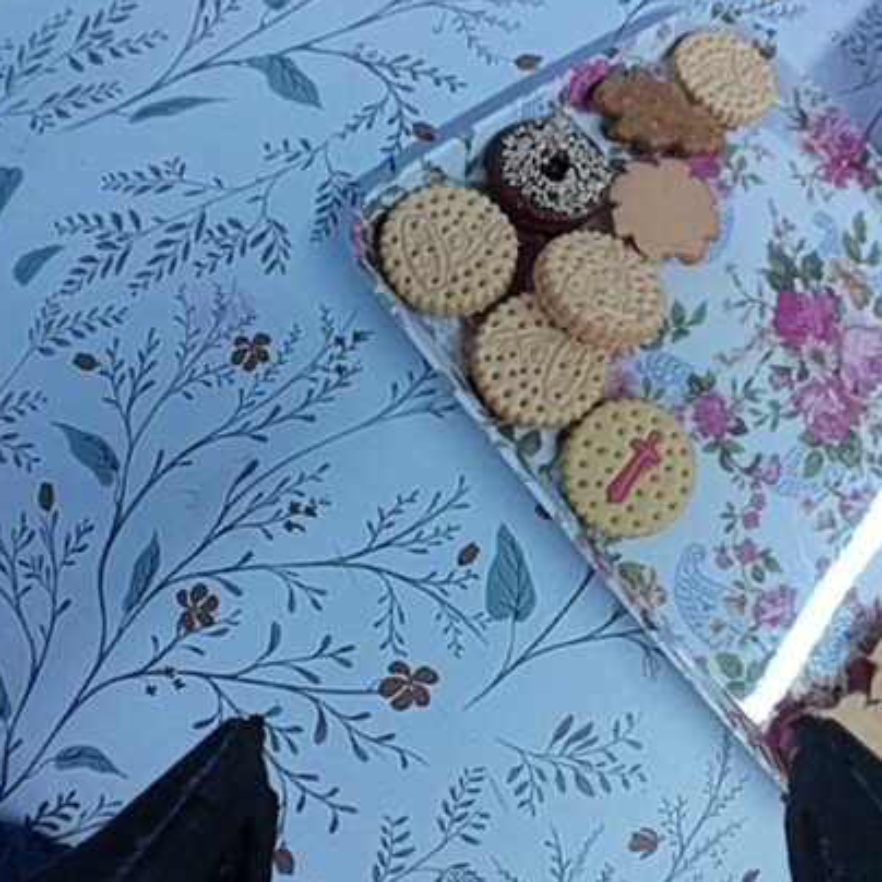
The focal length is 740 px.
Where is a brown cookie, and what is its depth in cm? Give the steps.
Position in the image: (649, 112)
Edges: (597, 85), (720, 152)
Apparent span = √((720 - 597)² + (152 - 85)²) = 140 px
Actual span ≈ 5.6 cm
Depth = focal length × actual span / apparent span = 740 × 5.6 / 140 = 29.6 cm
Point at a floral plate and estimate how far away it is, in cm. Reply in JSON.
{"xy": [808, 354], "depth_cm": 28.1}
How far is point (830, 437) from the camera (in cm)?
27.5
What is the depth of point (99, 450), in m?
0.231
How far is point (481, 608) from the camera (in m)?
0.243
